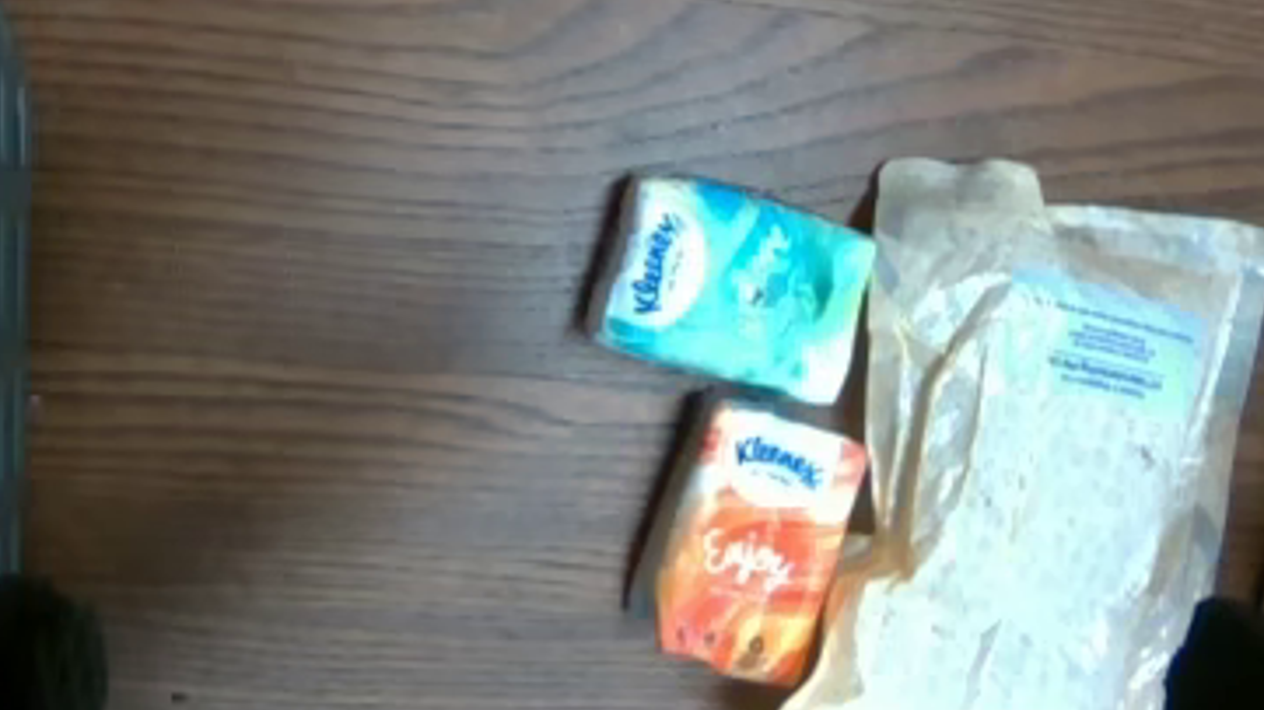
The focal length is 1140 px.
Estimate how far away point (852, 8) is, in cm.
36.6
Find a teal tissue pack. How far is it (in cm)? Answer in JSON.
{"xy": [733, 281], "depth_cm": 32.8}
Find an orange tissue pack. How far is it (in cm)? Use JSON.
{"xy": [747, 533], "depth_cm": 33.2}
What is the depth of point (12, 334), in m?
0.28
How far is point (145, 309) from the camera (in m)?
0.32
